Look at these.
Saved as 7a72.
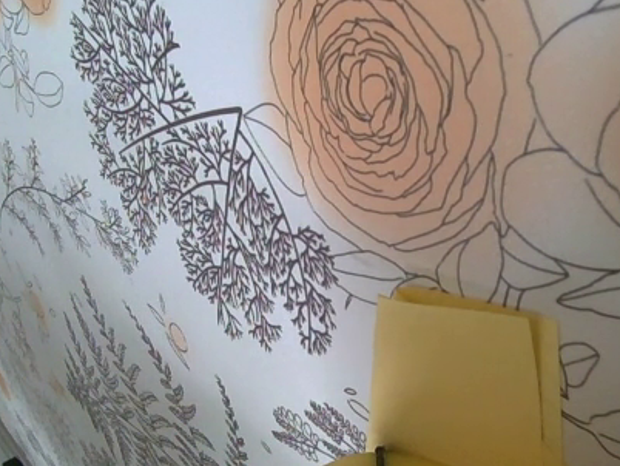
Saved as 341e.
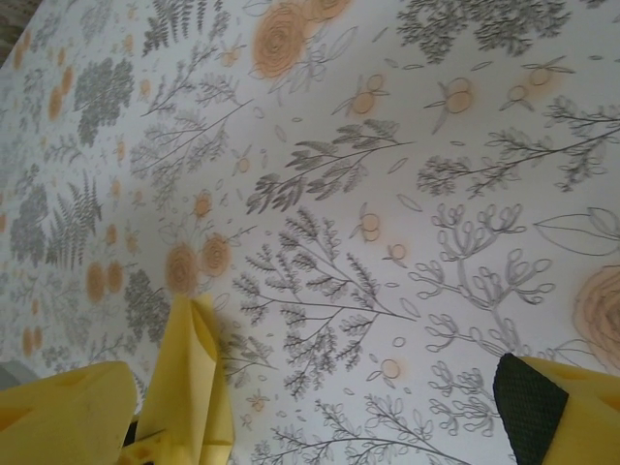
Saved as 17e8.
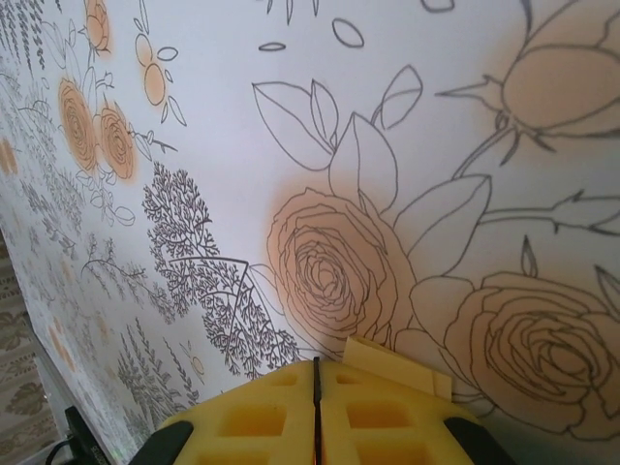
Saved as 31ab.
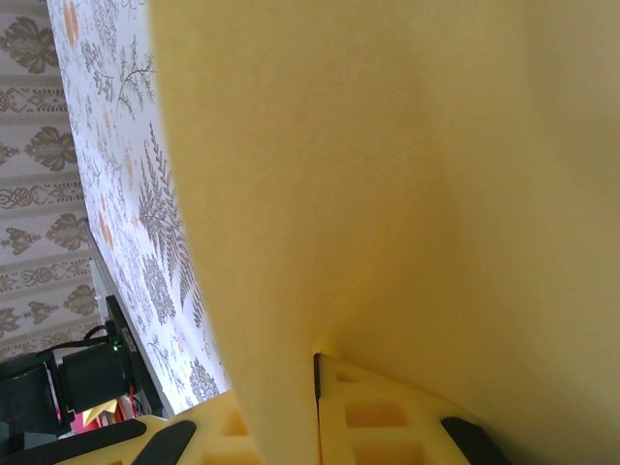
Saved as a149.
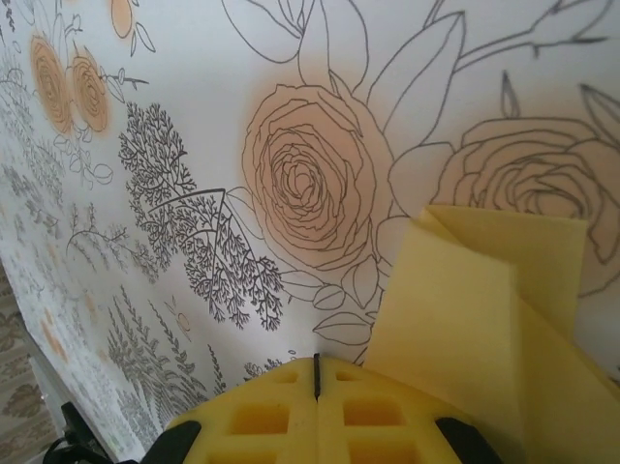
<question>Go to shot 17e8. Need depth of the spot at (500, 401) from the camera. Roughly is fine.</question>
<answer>~63 mm</answer>
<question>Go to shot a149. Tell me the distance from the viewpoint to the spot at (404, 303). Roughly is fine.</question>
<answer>~69 mm</answer>
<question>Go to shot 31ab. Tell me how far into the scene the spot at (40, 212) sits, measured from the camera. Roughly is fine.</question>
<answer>~596 mm</answer>
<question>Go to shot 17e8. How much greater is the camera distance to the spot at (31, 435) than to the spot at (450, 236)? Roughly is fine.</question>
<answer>~591 mm</answer>
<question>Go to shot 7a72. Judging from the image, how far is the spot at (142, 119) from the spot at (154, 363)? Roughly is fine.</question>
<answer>~70 mm</answer>
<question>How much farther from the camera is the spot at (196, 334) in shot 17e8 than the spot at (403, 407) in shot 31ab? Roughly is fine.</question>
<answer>72 mm</answer>
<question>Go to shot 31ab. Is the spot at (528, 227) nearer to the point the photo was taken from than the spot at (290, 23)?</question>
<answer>yes</answer>
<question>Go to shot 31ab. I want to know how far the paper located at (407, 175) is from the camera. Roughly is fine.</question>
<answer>~65 mm</answer>
